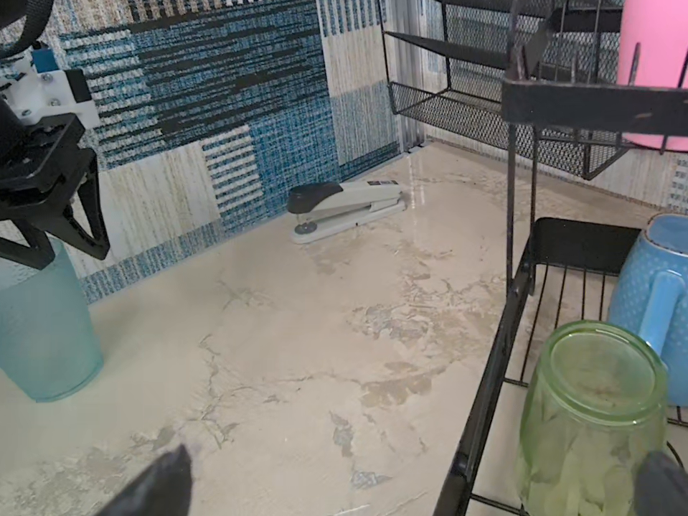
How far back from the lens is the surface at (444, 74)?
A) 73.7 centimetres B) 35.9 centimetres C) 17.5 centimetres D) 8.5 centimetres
A
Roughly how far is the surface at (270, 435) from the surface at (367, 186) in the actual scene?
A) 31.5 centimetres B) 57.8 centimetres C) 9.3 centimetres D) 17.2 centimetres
A
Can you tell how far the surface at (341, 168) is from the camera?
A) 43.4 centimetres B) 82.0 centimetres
B
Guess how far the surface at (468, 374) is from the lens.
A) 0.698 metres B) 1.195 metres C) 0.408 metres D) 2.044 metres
C
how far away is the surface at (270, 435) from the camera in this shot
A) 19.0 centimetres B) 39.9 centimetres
B
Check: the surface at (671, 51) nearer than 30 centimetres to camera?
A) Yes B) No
A
